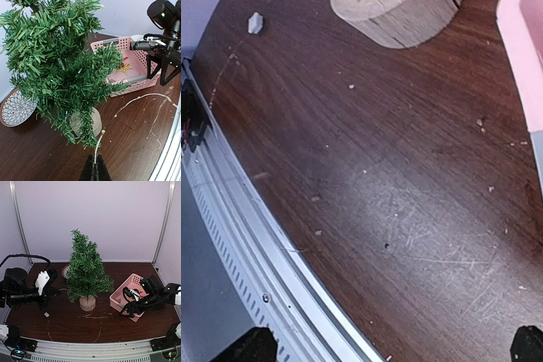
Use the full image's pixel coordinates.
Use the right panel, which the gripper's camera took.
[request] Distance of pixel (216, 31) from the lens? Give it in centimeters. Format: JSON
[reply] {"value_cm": 50.4}
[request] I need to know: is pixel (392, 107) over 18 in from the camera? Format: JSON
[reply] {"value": false}
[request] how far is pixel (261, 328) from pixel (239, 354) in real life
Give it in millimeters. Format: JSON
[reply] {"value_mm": 18}
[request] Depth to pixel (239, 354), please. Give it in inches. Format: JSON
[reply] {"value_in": 3.0}
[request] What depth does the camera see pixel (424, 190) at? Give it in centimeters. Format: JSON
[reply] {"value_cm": 21.0}
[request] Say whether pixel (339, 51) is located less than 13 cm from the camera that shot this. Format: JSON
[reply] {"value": false}
